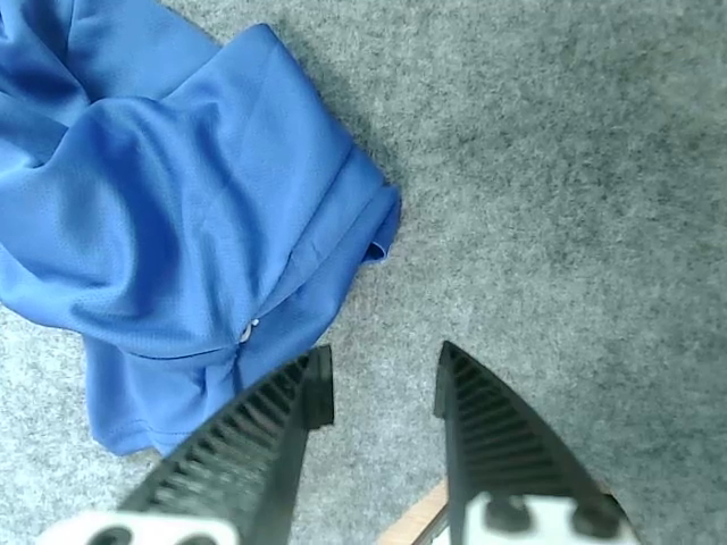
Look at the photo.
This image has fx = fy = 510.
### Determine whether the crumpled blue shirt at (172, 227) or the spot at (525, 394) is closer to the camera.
the crumpled blue shirt at (172, 227)

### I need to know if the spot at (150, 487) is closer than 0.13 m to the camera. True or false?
true

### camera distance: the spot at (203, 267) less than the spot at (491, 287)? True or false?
true

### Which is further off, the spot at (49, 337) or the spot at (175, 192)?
the spot at (49, 337)

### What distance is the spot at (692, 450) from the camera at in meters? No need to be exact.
0.23 m

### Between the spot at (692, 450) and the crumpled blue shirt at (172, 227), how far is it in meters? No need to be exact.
0.25 m

